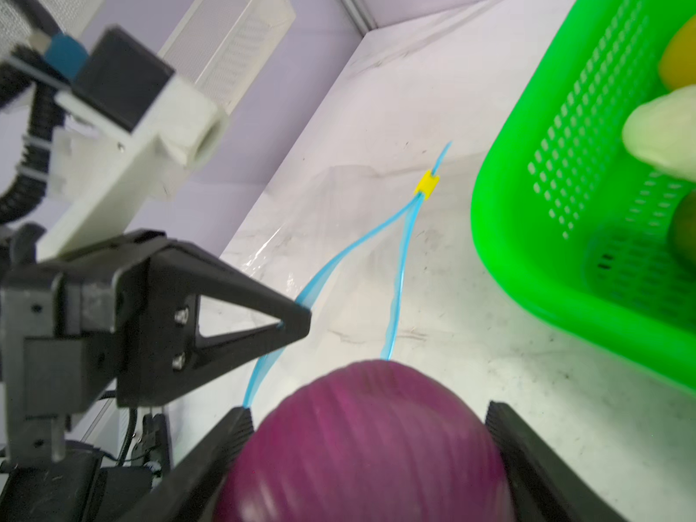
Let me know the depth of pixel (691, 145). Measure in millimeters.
That's 140 mm.

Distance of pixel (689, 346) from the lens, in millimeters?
81 mm.

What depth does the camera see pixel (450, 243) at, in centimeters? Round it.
Close to 26 cm.

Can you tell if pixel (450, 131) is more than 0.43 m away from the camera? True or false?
False.

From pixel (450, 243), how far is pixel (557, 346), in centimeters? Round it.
11 cm

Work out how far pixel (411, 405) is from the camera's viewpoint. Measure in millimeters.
69 mm from the camera.

